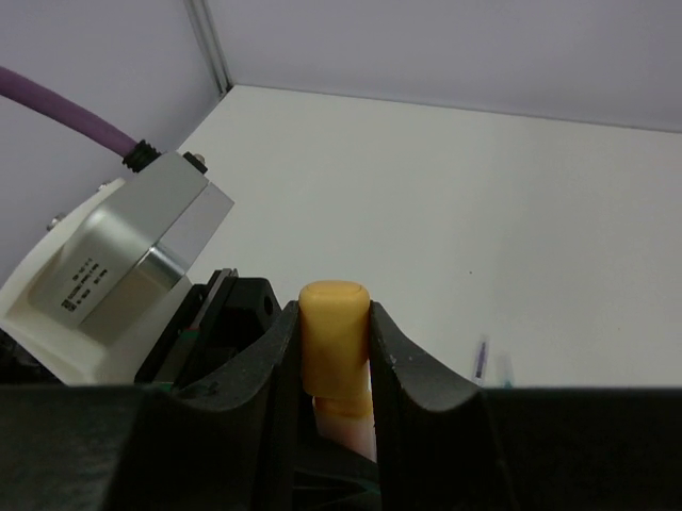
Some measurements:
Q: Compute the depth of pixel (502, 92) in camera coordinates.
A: 28.3 in.
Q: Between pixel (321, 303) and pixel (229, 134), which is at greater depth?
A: Pixel (229, 134).
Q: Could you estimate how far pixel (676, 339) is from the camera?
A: 17.5 in.
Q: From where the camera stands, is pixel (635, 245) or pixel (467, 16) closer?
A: Pixel (635, 245).
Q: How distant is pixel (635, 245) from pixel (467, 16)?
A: 16.6 in.
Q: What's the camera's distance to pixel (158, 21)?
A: 28.1 in.
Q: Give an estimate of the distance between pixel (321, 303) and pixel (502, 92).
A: 28.2 in.
